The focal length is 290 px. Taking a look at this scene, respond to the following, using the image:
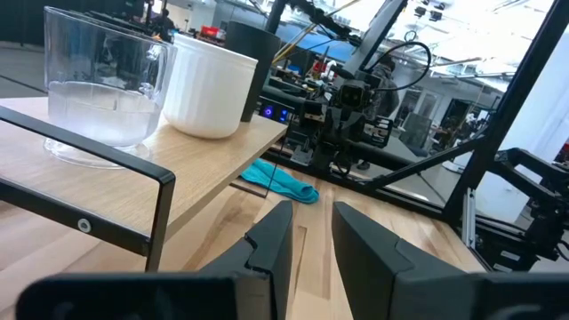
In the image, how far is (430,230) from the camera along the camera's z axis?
63.0 centimetres

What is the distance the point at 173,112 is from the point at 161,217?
0.529ft

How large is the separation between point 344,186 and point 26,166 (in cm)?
64.2

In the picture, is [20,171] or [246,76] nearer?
[20,171]

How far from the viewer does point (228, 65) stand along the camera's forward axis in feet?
0.904

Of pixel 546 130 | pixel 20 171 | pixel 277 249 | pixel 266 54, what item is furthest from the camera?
pixel 546 130

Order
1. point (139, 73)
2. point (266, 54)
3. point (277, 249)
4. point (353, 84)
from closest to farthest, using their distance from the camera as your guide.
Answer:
point (277, 249) < point (139, 73) < point (266, 54) < point (353, 84)

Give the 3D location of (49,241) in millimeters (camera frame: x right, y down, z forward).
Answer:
(-229, 75, 274)

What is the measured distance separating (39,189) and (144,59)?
103 mm

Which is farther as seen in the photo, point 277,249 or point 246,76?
point 246,76

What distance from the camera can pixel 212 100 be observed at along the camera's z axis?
0.281 m

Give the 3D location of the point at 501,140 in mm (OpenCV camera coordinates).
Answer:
(504, -54, 669)

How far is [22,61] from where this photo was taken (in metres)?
2.985

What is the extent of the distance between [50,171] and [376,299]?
0.640 feet

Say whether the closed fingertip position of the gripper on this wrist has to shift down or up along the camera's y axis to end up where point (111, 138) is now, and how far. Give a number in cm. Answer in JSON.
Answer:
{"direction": "up", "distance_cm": 3.6}

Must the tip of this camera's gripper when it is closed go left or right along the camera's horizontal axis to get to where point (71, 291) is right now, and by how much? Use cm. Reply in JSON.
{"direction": "left", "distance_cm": 3.6}

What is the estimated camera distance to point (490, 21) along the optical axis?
3.528m

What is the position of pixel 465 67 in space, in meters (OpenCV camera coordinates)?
(2.312, -1.245, 3.696)

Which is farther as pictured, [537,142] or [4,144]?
[537,142]

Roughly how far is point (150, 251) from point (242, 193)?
36.6cm

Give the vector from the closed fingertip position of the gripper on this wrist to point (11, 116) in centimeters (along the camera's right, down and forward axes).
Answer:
(-15.6, -4.3, 4.1)

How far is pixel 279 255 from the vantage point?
0.214 ft

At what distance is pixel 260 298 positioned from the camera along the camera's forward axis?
0.127 ft

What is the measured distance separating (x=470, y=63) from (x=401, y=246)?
14.697 ft

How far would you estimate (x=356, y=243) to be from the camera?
0.252ft

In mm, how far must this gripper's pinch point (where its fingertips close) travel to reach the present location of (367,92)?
505

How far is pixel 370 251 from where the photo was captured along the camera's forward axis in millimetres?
68
